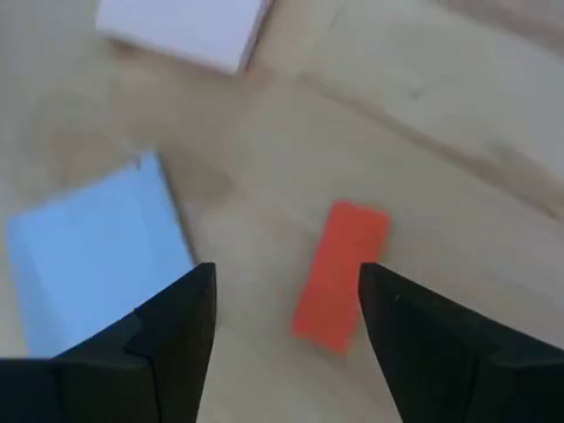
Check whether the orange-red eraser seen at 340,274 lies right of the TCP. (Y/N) Y
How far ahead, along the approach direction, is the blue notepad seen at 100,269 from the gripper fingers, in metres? 0.042 m
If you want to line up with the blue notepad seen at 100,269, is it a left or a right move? left
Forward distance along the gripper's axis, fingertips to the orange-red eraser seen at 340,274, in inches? 0.6 in
